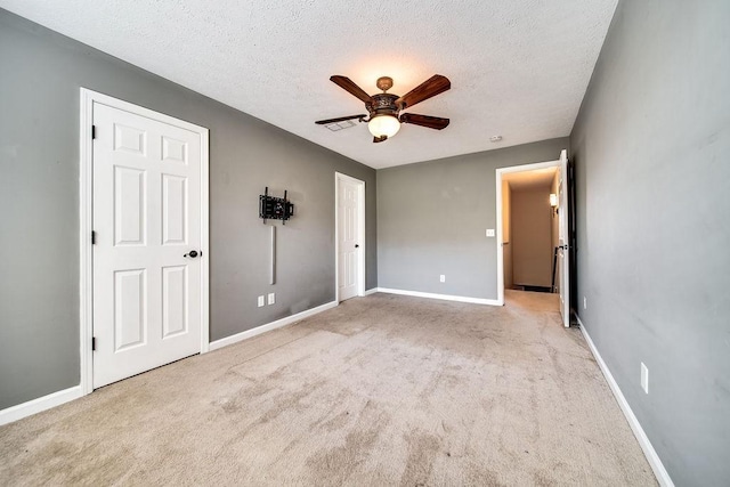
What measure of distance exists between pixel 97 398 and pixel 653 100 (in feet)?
12.0

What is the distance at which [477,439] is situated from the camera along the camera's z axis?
4.76 feet

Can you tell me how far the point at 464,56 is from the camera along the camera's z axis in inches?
81.7

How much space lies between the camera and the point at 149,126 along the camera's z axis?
2.24 metres

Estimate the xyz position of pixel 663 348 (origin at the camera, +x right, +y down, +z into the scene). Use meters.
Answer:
(1.32, 0.46, 1.20)

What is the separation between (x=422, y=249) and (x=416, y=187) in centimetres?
113

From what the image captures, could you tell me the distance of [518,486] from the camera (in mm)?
1171

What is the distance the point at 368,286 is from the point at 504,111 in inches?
136

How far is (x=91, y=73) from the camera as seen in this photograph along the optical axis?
1965mm

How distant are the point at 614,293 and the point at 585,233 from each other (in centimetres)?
112

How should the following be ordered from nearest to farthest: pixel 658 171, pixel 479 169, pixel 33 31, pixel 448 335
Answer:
pixel 658 171, pixel 33 31, pixel 448 335, pixel 479 169

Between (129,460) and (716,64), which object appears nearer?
(716,64)

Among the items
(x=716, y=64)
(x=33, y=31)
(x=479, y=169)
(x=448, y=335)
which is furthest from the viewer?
(x=479, y=169)

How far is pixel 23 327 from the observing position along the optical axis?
1685 millimetres

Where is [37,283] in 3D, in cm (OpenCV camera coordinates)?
(-209, 26, 173)

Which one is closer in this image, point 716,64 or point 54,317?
point 716,64

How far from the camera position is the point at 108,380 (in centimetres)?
202

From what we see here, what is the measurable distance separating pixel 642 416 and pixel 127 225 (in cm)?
351

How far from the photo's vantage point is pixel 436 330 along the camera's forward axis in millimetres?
3154

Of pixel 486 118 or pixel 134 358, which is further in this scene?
pixel 486 118

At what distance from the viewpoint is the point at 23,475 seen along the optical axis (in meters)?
1.26

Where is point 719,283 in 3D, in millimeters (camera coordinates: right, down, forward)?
(1107, 125, 848)

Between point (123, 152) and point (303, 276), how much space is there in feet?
7.36
